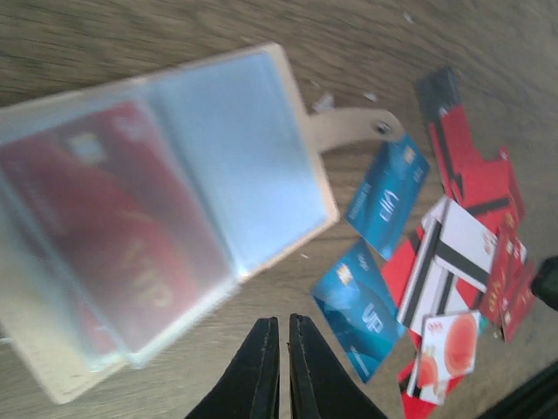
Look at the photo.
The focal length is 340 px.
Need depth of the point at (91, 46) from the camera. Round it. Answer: around 13 centimeters
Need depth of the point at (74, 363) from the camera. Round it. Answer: around 13 centimeters
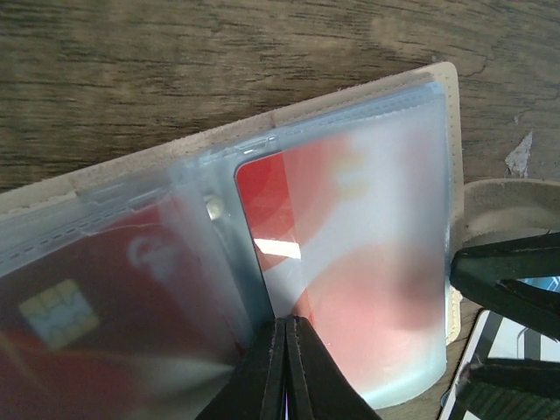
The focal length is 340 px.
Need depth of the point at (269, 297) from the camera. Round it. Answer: around 9 centimeters
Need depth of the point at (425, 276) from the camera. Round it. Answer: around 11 centimeters
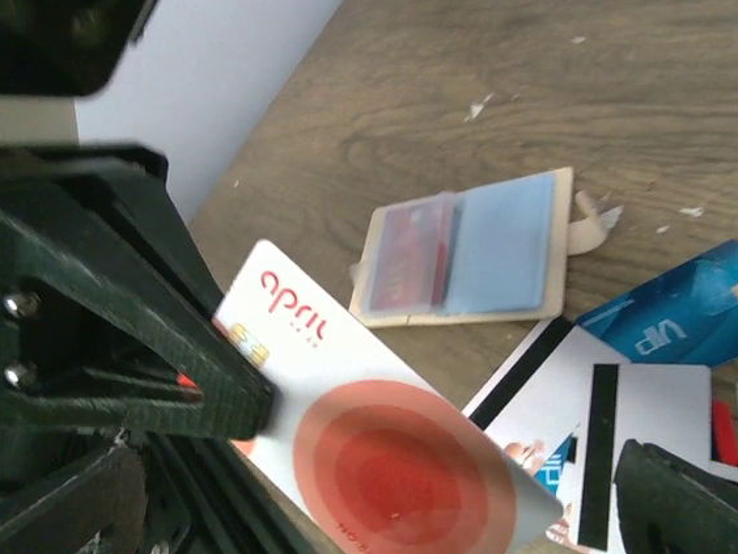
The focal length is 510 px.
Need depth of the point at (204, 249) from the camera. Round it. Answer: around 59 centimeters
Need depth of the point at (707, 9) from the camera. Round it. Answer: around 32 centimeters
